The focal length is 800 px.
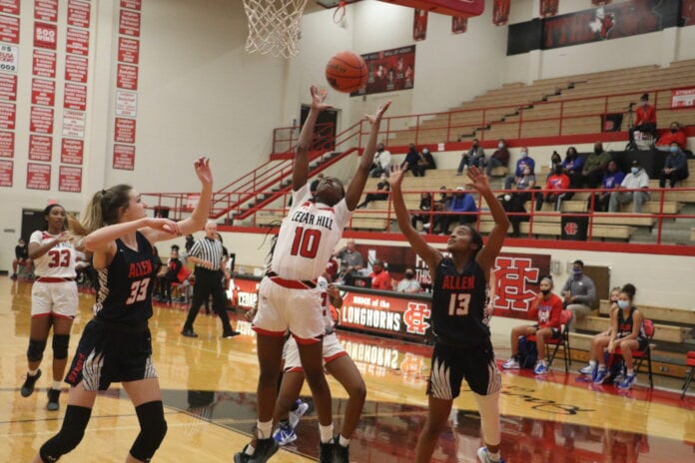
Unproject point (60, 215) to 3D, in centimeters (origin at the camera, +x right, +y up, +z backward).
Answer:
(-269, 15, -747)

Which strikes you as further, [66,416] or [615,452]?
[615,452]

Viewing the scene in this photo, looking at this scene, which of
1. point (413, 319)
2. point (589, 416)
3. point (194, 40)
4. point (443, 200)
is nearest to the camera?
point (589, 416)

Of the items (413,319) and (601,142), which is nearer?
(413,319)

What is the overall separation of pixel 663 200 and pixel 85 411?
41.7 feet

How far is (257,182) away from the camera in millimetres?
29516

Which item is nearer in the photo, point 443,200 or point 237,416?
point 237,416

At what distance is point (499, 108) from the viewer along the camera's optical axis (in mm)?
23500

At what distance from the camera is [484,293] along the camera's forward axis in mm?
5340

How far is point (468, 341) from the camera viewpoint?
206 inches

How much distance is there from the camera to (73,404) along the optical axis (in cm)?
454

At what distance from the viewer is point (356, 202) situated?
18.4 ft

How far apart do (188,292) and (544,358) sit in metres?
10.5

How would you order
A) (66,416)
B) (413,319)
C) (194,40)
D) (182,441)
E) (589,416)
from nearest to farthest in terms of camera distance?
(66,416)
(182,441)
(589,416)
(413,319)
(194,40)

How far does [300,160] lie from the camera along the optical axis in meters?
5.73

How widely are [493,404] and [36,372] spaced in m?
4.78

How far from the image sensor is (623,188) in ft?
52.5

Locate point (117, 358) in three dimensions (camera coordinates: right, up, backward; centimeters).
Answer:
(-133, -74, -461)

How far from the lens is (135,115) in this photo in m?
27.2

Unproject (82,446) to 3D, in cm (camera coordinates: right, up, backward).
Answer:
(-207, -168, -622)

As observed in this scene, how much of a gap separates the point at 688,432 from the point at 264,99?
2346 cm

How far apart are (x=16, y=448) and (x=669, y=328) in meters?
9.93

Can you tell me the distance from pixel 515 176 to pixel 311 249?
49.5 ft
